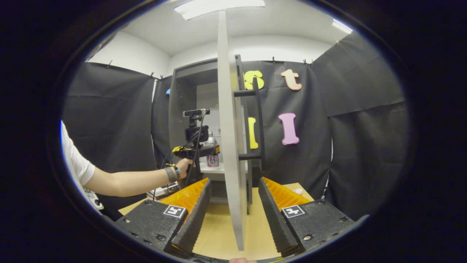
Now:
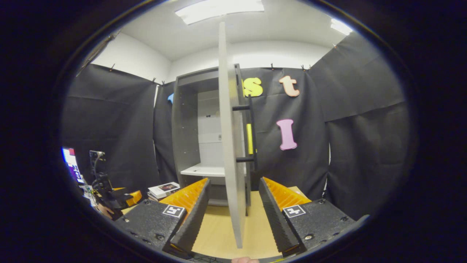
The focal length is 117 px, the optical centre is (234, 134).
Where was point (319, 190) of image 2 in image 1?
[321, 187]
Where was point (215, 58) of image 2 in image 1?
[215, 51]
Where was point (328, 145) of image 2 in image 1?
[330, 141]
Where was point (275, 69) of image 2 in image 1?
[277, 63]
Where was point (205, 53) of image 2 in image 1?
[205, 47]
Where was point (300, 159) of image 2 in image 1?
[302, 155]
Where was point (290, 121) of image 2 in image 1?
[292, 115]
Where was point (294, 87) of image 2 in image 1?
[297, 81]
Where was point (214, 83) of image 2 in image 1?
[213, 75]
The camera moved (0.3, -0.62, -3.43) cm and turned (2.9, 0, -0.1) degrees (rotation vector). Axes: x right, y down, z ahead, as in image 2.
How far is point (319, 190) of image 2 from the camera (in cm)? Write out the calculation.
Same point in image 1: (321, 187)
Lens distortion: too large to triangulate
Depth by eye ≈ 82.2 cm
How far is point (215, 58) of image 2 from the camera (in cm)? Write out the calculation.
Same point in image 1: (215, 51)
Lens distortion: too large to triangulate
Depth by eye ≈ 139.9 cm
